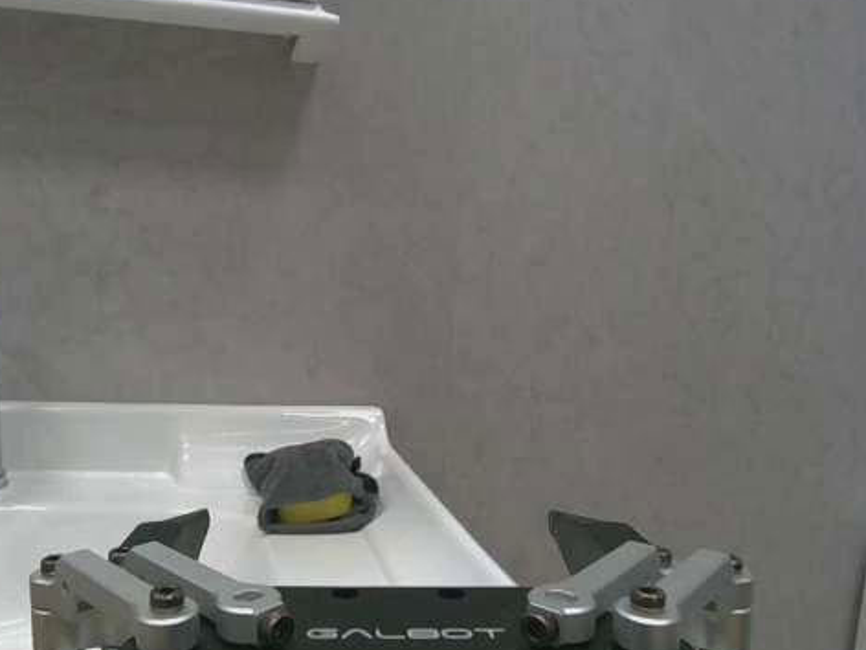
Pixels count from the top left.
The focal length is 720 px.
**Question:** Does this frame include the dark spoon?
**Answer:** No

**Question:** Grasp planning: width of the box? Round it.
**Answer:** Can't see any box

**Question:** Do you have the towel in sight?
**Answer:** Yes

